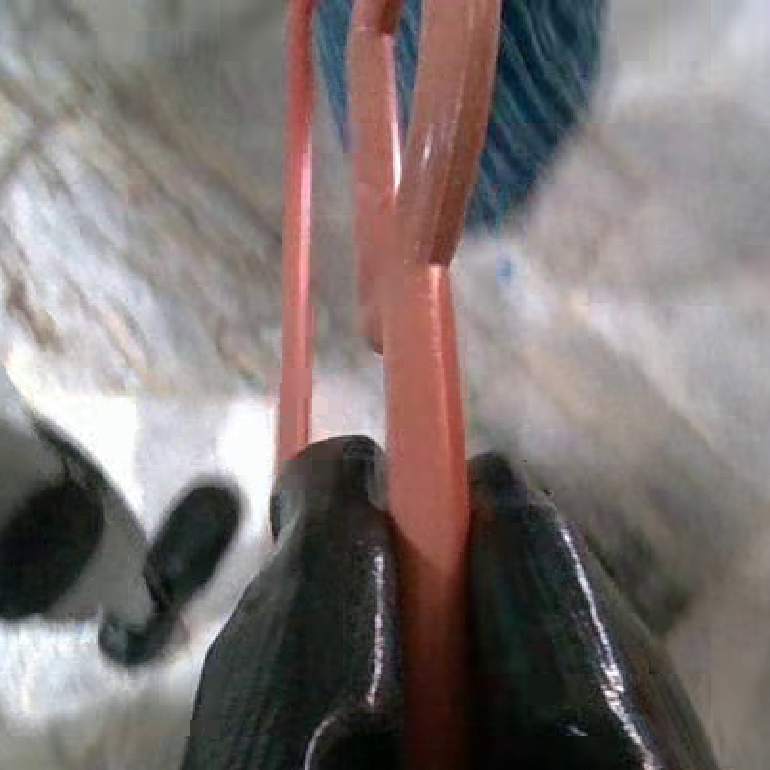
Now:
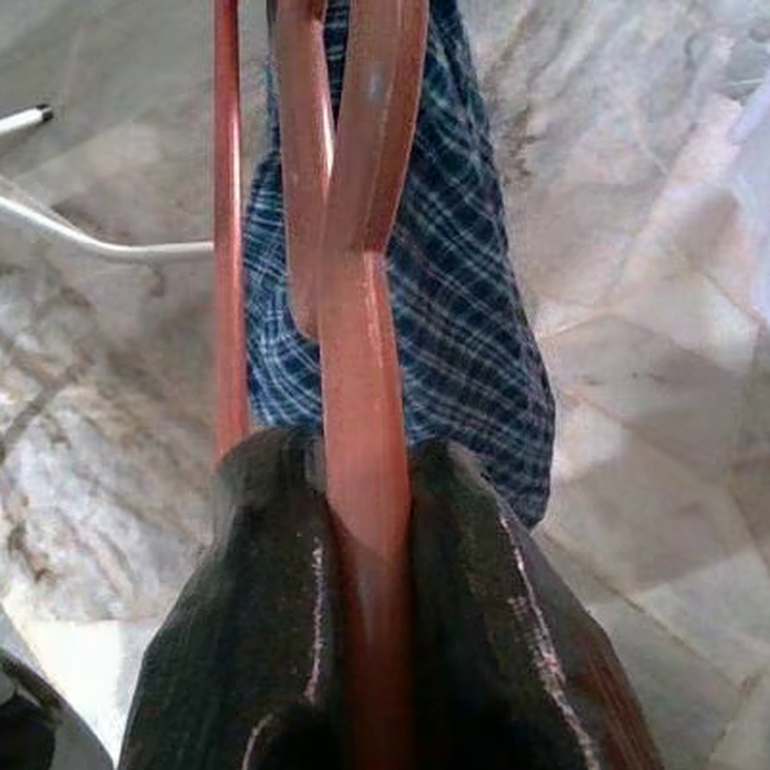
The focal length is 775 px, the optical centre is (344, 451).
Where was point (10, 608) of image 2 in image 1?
[14, 373]
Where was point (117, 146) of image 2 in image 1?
out of view
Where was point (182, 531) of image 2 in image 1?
[200, 301]
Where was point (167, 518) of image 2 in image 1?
[185, 287]
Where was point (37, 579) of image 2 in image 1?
[41, 343]
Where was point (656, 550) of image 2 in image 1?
[710, 362]
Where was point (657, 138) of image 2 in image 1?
out of view
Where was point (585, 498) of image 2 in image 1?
[645, 302]
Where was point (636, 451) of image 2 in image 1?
[706, 252]
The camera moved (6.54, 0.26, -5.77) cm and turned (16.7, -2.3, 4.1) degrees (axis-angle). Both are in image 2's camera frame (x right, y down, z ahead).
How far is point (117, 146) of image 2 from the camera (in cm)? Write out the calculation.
Same point in image 1: out of view, so can't triangulate
Estimated depth ≈ 120.9 cm
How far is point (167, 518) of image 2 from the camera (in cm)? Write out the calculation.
Same point in image 1: (185, 287)
Lens distortion: small
Without the rotation = (185, 287) rotated by (-16.7, 2.3, -4.1) degrees = (217, 526)
Shift in x = 217 − 167 = 50 px
Pixels from centre = 217 − 344 = -127 px
Depth = (focal length × move right − pixels from centre × move ahead) / shift = (775 × 6.54 − (-127) × (-5.77)) / 50 = (5068.5 − 732.79) / 50 = 4335.71 / 50 = 86.7 cm
